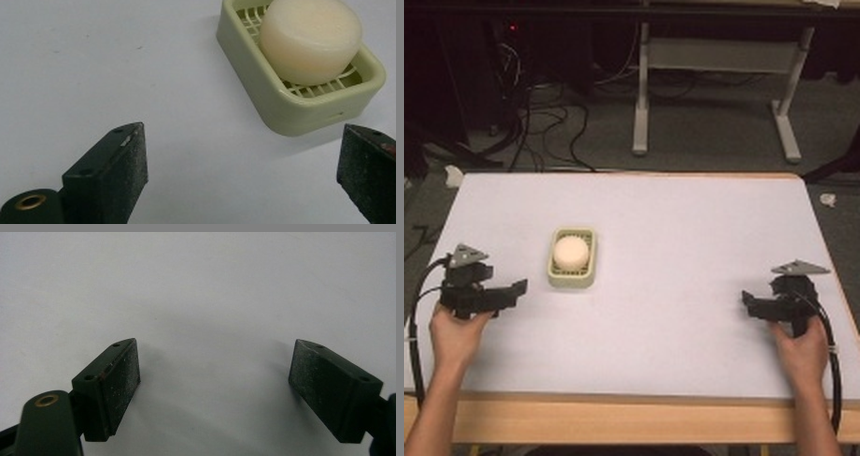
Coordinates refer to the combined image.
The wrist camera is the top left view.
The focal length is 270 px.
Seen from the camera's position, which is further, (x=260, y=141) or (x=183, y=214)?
(x=260, y=141)

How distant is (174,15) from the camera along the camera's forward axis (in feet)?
0.817

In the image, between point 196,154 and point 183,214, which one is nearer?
point 183,214

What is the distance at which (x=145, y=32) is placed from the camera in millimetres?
236

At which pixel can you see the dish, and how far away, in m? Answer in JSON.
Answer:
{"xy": [276, 109], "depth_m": 0.172}

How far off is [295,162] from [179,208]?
0.080 m

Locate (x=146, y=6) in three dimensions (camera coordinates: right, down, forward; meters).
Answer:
(-0.045, -0.094, 0.253)

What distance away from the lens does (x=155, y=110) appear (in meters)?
0.192

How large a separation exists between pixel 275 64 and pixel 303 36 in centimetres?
2.5

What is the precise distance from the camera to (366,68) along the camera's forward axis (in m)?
0.186

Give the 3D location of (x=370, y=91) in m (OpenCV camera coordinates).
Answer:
(0.112, -0.014, 0.172)

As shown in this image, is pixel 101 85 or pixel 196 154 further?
pixel 101 85

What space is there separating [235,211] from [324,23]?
5.12 inches

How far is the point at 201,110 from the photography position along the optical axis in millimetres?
194

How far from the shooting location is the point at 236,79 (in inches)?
8.28

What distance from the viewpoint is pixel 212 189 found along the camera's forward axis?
16.1 centimetres

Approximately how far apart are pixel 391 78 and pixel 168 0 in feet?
0.681

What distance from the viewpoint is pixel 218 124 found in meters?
0.187
